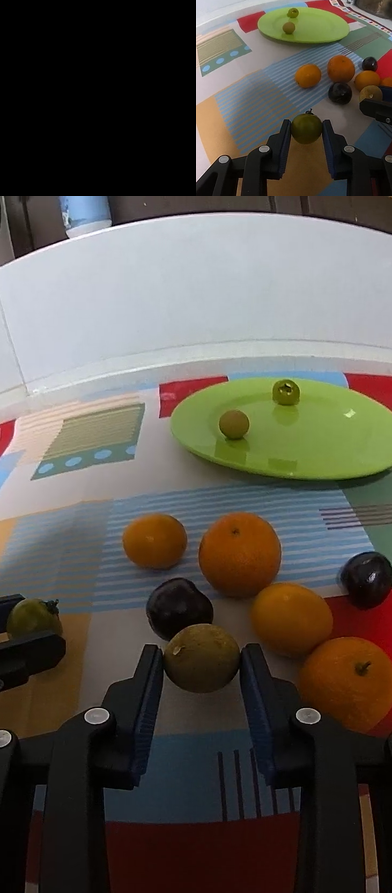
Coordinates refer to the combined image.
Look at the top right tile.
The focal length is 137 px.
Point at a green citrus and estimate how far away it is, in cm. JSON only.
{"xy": [306, 128], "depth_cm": 10.7}
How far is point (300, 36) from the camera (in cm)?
26.9
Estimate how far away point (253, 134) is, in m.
0.141
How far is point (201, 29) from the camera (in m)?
0.252
